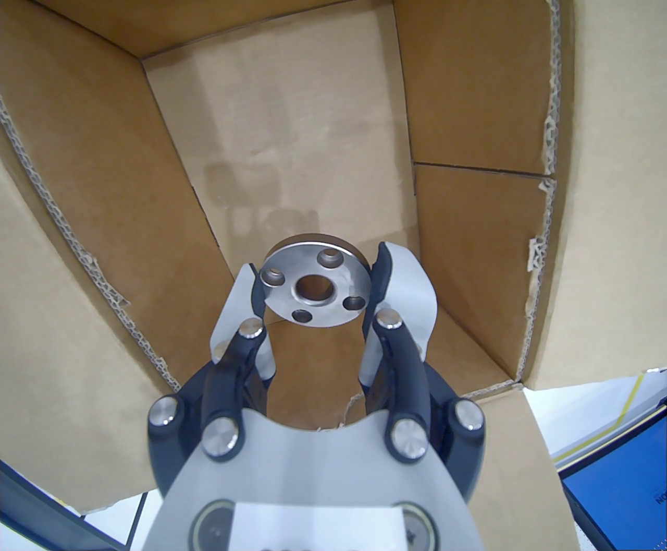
The round steel flange at column 336, row 283 is how far from the camera, in inches? It's about 4.5 in away.
Pixel column 272, row 223 is how far from the camera, in inches? It's about 10.3 in away.
Pixel column 346, row 403 is how far from the camera, in inches? It's about 7.9 in away.
Pixel column 112, row 295 is how far from the camera, in inches? It's about 4.8 in away.
Pixel column 351, row 213 is how far from the camera, in inches? It's about 10.5 in away.
Pixel column 509, row 152 is how far from the camera, in inches? It's about 5.3 in away.
